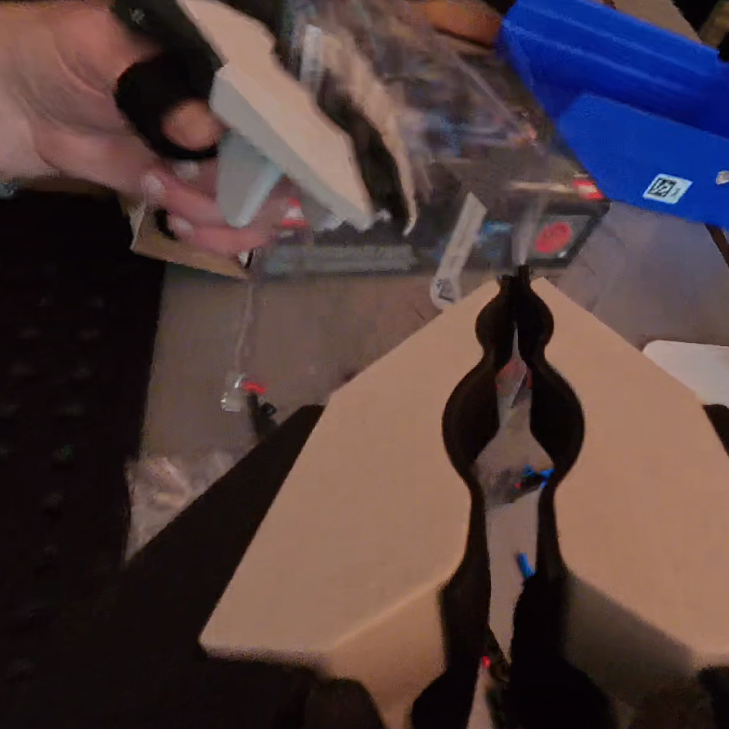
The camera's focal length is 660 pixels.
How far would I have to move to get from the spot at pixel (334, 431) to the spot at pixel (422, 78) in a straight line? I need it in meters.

0.292 meters.

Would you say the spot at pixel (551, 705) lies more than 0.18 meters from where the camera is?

Yes.

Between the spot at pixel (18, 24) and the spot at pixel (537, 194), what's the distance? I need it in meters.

0.298 meters.

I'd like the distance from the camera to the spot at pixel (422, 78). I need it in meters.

0.336 meters.

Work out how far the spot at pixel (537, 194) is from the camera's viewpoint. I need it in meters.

0.443 meters.

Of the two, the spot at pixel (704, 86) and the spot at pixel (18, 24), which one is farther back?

The spot at pixel (704, 86).

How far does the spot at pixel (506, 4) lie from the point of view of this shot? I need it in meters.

0.714 meters.

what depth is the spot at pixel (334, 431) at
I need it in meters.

0.093 meters.

